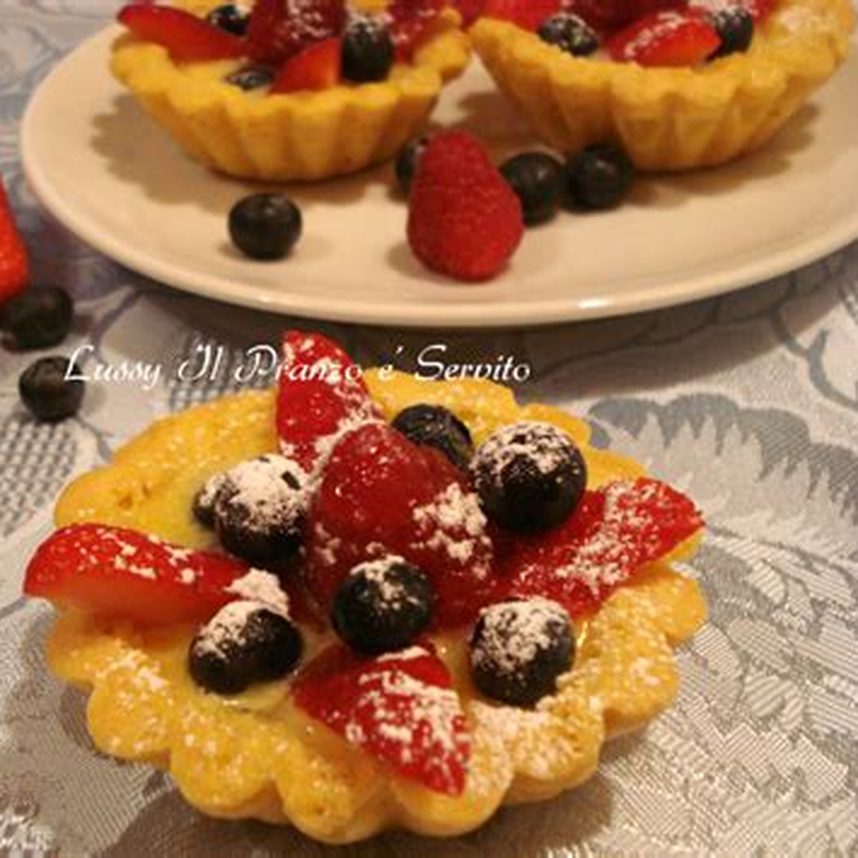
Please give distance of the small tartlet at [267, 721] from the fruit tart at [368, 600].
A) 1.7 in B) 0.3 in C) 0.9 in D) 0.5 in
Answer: C
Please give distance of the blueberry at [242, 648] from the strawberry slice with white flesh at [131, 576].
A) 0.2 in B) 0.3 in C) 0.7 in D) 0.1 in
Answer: C
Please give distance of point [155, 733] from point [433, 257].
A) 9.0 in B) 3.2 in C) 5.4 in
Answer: C
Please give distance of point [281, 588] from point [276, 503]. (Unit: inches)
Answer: 0.5 in
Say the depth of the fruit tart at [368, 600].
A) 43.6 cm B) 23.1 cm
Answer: B
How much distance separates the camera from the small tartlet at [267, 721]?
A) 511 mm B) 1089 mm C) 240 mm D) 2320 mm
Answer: C
